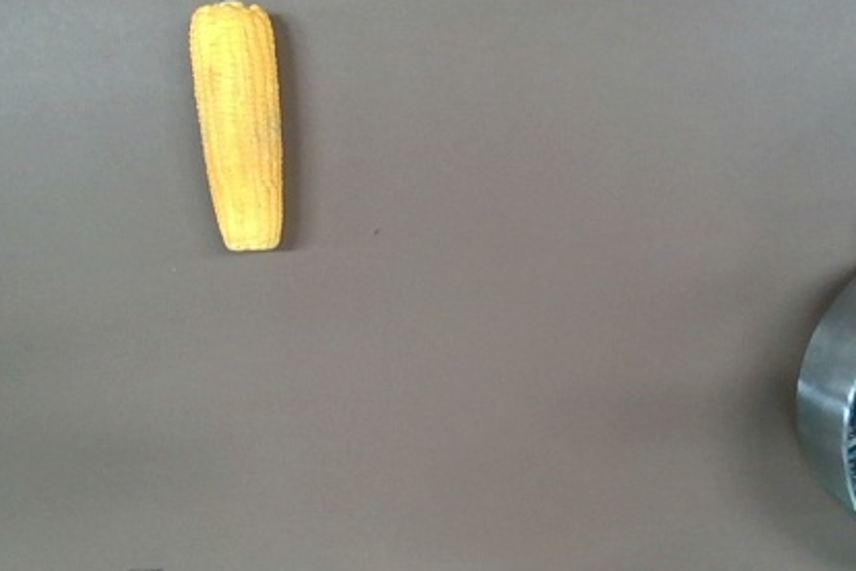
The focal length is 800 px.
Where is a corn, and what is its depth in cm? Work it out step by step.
Pixel: (234, 63)
Endpoints: (227, 2), (254, 249)
Size in the image = √((254 − 227)² + (249 − 2)²) = 248 px
Real size ≈ 15.2 cm
Distance = focal length × real size ÷ size in the image = 800 × 15.2 ÷ 248 = 49.0 cm
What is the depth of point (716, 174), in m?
0.542
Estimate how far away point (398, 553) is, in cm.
61.0
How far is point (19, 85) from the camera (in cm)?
53.1
